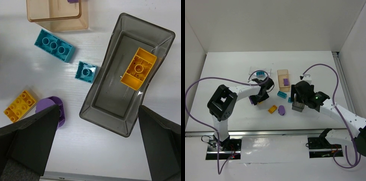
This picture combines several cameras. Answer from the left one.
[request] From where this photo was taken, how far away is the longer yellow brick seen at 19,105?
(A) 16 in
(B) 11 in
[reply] (B)
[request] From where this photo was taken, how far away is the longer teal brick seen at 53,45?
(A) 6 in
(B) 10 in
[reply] (B)
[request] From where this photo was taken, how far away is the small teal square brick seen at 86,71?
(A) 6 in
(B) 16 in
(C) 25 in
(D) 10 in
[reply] (D)
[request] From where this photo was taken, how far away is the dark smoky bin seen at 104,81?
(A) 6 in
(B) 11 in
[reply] (B)
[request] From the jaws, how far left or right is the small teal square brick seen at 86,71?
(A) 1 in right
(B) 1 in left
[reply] (B)
